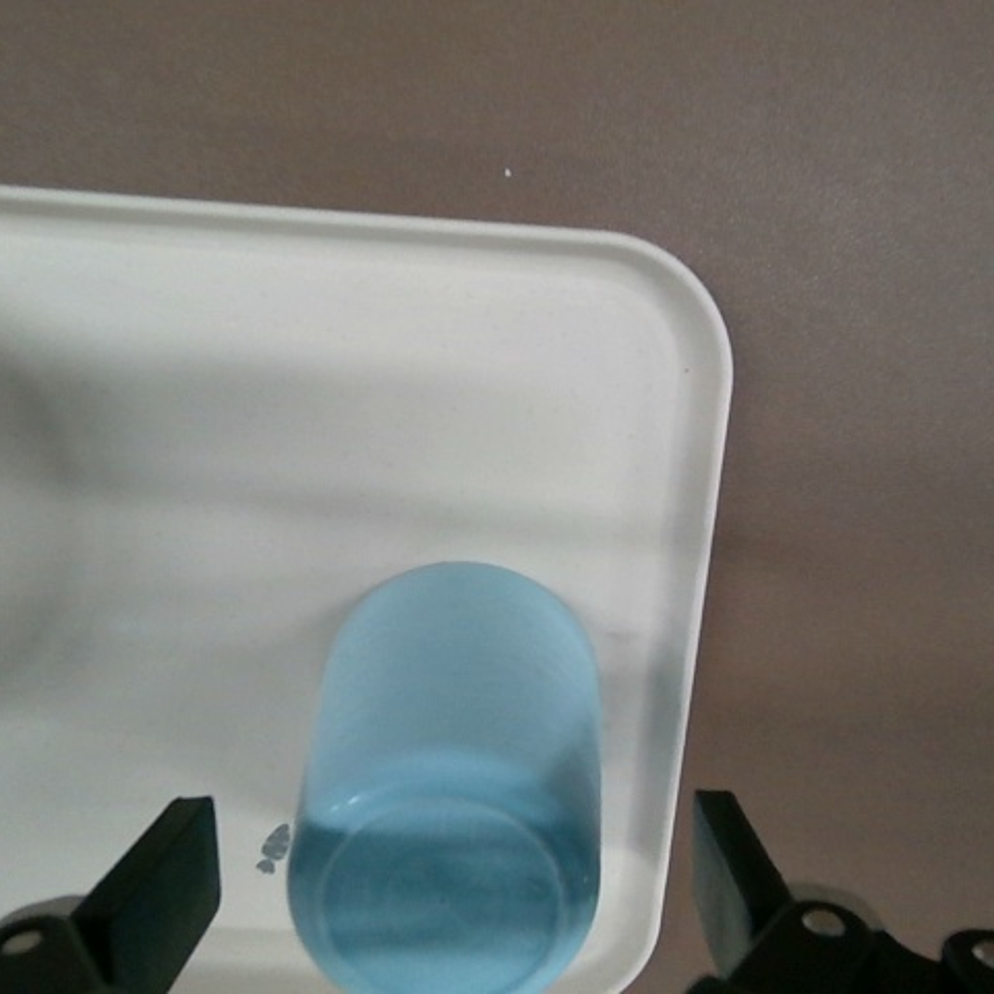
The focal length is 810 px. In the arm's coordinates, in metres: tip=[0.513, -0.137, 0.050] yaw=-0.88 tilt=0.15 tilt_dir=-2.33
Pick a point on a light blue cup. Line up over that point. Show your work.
Light blue cup: at (446, 858)
Spot straight below the gripper: (459, 809)
Offset right in the image ≈ 0.000 m
Offset up in the image ≈ 0.013 m (measured parallel to the ground, though from here the point appears below the landing spot)
Image right, in the arm's axes = (cos(yaw), sin(yaw)) = (cos(-0.88), sin(-0.88)) = (0.637, -0.771)
Image up, in the arm's axes = (-sin(yaw), cos(yaw)) = (0.771, 0.637)
Move = offset right × image right + offset up × image up = 0.000 × (0.637, -0.771) + 0.013 × (0.771, 0.637) = (0.010, 0.008) m
Target = tip + move = (0.513, -0.137) + (0.010, 0.008) = (0.523, -0.129) m
Length of the move = √(0.010² + 0.008²) = 0.013 m
Lined up already (within 0.02 m)? 0.013 < 0.02, so yes
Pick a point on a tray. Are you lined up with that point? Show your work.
Tray: at (193, 419)
Spot straight below the gripper: (459, 809)
Offset right in the image ≈ -0.067 m
Offset up in the image ≈ 0.073 m
Image right, in the arm's axes = (cos(yaw), sin(yaw)) = (cos(-0.88), sin(-0.88)) = (0.637, -0.771)
Image up, in the arm's axes = (-sin(yaw), cos(yaw)) = (0.771, 0.637)
Move = offset right × image right + offset up × image up = -0.067 × (0.637, -0.771) + 0.073 × (0.771, 0.637) = (0.014, 0.098) m
Target = tip + move = (0.513, -0.137) + (0.014, 0.098) = (0.527, -0.039) m
Length of the move = √(0.014² + 0.098²) = 0.099 m
Lined up (within 0.02 m)? 0.099 ≥ 0.02, so no
